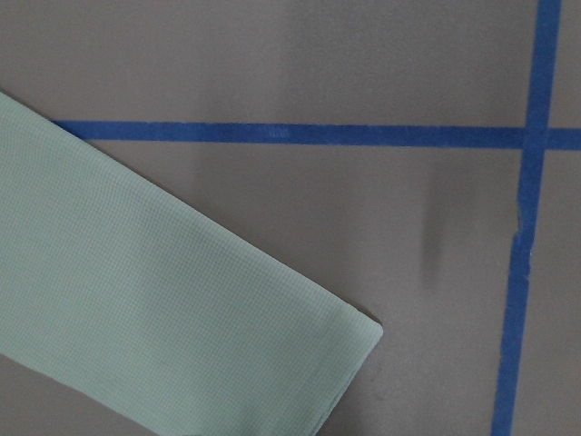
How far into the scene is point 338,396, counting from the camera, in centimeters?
around 23.1 cm
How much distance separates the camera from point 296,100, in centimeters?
around 20.9 cm
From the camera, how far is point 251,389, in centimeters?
around 23.6 cm
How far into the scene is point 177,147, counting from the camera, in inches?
around 8.7 in
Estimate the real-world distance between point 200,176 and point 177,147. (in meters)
around 0.019 m
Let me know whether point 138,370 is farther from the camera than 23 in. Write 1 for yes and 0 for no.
0
